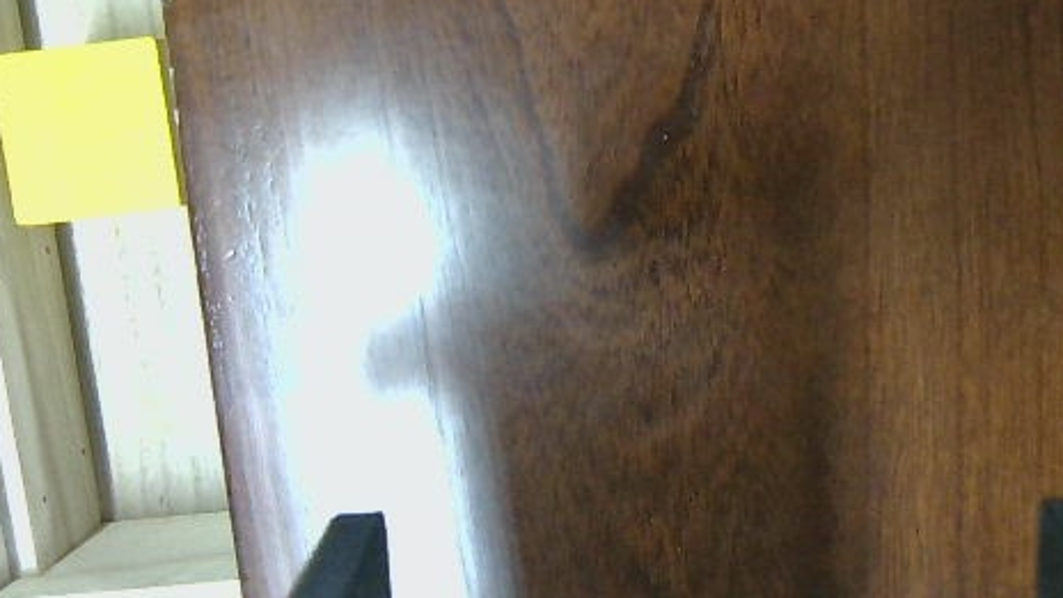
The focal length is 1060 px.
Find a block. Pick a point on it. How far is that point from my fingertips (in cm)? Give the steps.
Where the fingertips would meet: at (704, 529), depth ≈ 16.0 cm
Block: at (83, 108), depth ≈ 30.6 cm
Ahead = object depth - fingertip depth = 30.6 - 16.0 = 14.6 cm
Right of the fingertips ≈ -16.8 cm
Down from the fingertips ≈ -6.9 cm
Total distance = sqrt(ahead^2 + right^2 + down^2) = sqrt(14.6^2 + (-16.8)^2 + (-6.9)^2) = 23.3 cm
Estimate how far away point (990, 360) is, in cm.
27.3
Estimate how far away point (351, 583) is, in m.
0.127
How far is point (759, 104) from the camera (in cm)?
26.6
